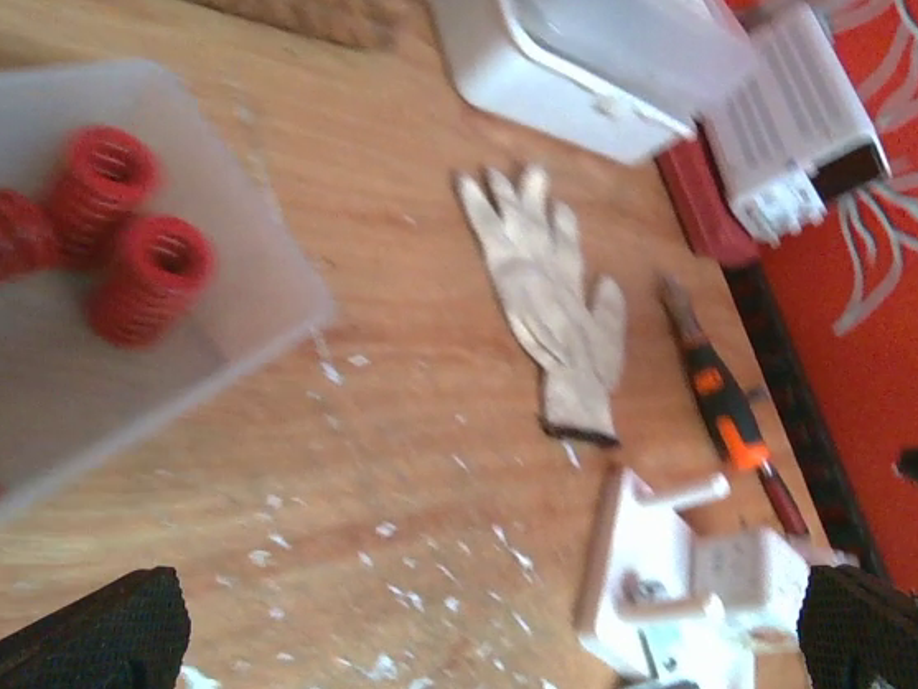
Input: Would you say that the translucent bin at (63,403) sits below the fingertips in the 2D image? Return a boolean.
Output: False.
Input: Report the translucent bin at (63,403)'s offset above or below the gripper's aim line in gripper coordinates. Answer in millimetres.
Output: Down by 36 millimeters.
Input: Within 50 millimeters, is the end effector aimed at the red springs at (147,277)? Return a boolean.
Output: false
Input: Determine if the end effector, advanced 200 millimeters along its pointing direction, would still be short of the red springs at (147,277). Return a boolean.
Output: false
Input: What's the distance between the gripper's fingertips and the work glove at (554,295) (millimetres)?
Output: About 378 millimeters.
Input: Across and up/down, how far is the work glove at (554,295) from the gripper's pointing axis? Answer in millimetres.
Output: Right by 44 millimeters; down by 79 millimeters.
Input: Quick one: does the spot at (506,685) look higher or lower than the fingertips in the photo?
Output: Lower.
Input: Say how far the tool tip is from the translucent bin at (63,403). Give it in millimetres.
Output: 201 millimeters.
